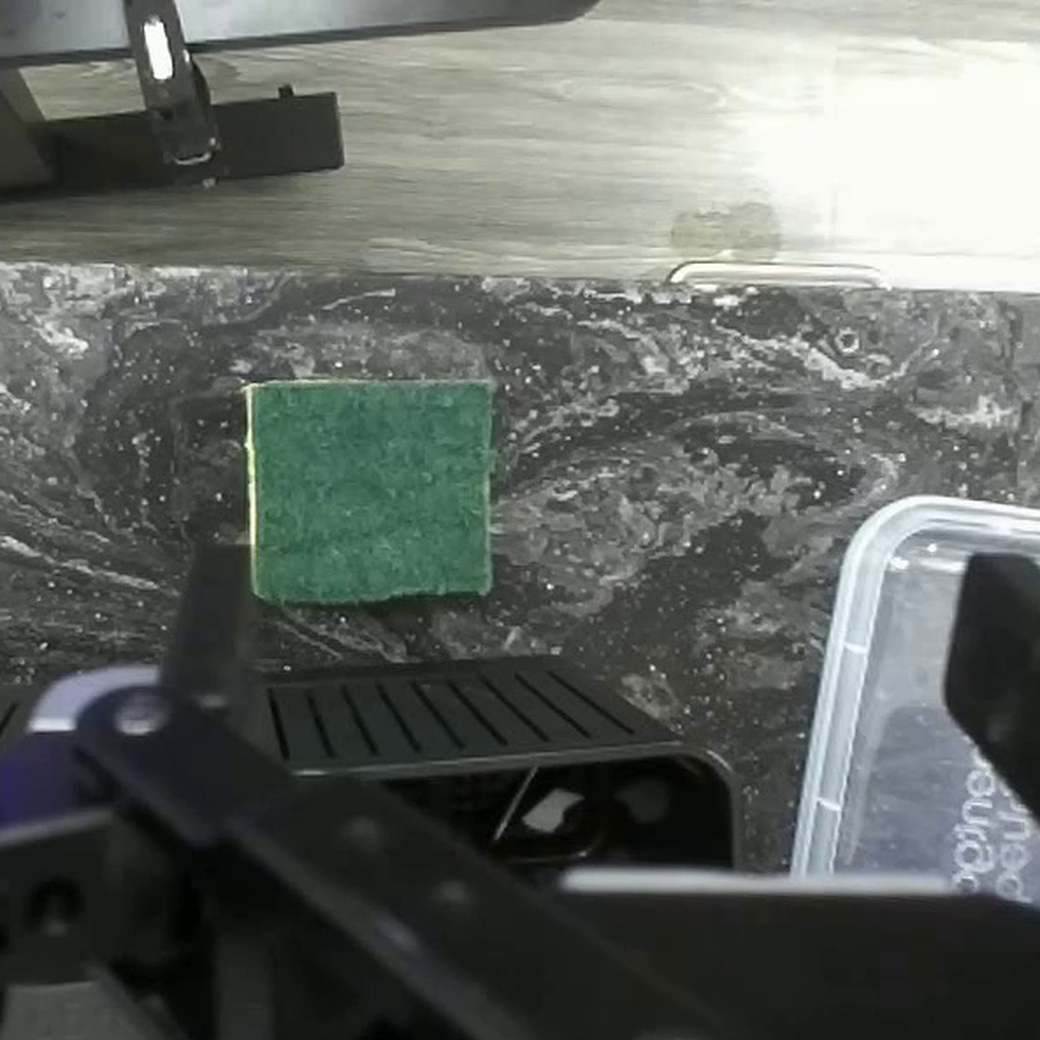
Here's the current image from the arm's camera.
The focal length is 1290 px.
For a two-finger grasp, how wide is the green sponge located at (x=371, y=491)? ~3.2 in
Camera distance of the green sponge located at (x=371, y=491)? ~16.9 in
